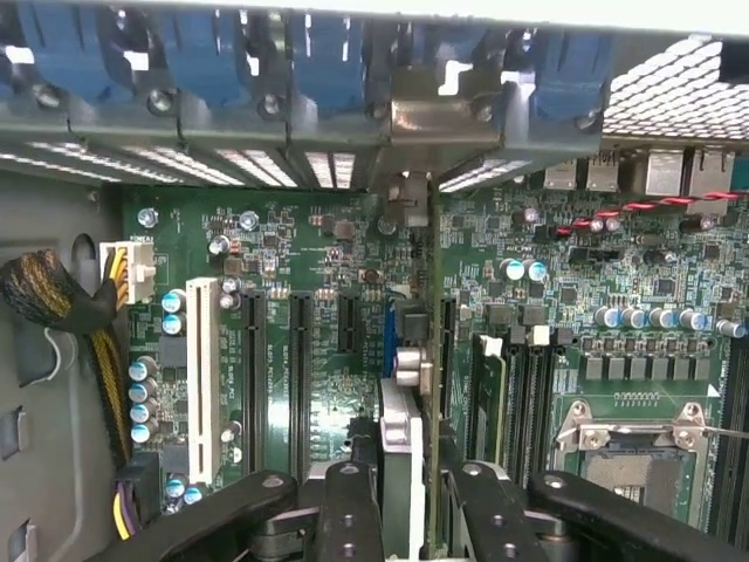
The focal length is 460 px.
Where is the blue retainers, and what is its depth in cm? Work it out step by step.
Position in the image: (329, 53)
Edge pixels: (293, 66), (363, 62)
Apparent size = √((363 − 293)² + (66 − 62)²) = 70 px
Actual size ≈ 1.2 cm
Depth = focal length × actual size / apparent size = 460 × 1.2 / 70 = 7.9 cm
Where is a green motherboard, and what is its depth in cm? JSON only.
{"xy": [317, 246], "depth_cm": 19.9}
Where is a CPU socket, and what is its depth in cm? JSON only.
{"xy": [638, 450], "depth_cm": 21.7}
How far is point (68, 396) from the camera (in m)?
0.17
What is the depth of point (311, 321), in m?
0.20
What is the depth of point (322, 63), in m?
0.07
